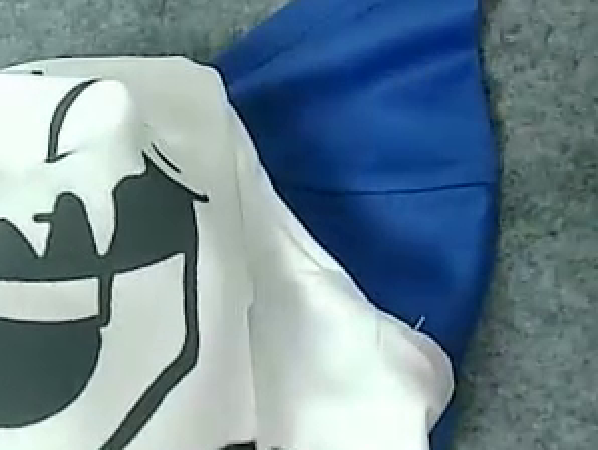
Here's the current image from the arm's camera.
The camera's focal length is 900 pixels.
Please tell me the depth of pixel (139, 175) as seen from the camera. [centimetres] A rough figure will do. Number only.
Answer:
20
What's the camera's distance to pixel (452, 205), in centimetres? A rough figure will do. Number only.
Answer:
26
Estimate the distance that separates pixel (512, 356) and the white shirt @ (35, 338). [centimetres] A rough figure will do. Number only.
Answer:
14
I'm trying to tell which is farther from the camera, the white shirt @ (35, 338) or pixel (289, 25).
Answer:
pixel (289, 25)
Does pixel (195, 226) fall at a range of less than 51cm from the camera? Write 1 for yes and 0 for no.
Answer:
1
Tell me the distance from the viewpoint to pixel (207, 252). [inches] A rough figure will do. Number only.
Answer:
8
